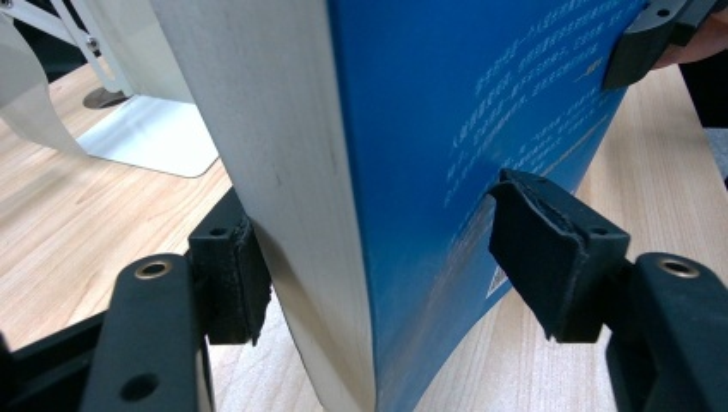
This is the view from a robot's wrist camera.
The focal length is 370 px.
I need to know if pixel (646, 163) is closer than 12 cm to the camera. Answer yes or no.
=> No.
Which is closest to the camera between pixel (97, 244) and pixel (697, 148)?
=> pixel (97, 244)
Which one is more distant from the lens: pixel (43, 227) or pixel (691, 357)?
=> pixel (43, 227)
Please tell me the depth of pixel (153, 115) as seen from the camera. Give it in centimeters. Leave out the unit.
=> 33.4
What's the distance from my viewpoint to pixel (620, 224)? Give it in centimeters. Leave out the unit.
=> 23.0
